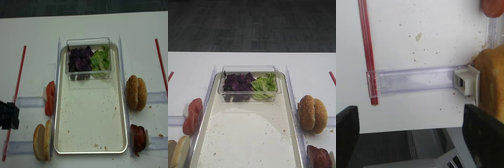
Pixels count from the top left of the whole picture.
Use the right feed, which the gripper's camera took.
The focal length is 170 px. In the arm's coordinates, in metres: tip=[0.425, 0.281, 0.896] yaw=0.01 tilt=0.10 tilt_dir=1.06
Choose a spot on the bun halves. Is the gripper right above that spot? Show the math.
Bun halves: pixel (498, 83)
Spot straight below the gripper: (405, 71)
Offset right in the picture ≈ 0.086 m
Offset up in the picture ≈ 0.007 m, ignoring height (the point only appears below the landing spot because of the viewpoint)
Picture right, in the arm's axes = (cos(yaw), sin(yaw)) = (cos(0.01), sin(0.01)) = (1.000, 0.010)
Picture up, in the arm's axes = (-sin(yaw), cos(yaw)) = (-0.010, 1.000)
Move = offset right · picture right + offset up · picture up = 0.086 · (1.000, 0.010) + 0.007 · (-0.010, 1.000) = (0.086, 0.008) m
New position = tip + move = (0.425, 0.281) + (0.086, 0.008) = (0.511, 0.289) m
Length of the move = √(0.086² + 0.008²) = 0.086 m
Lined up (within 0.02 m)? 0.086 ≥ 0.02, so no
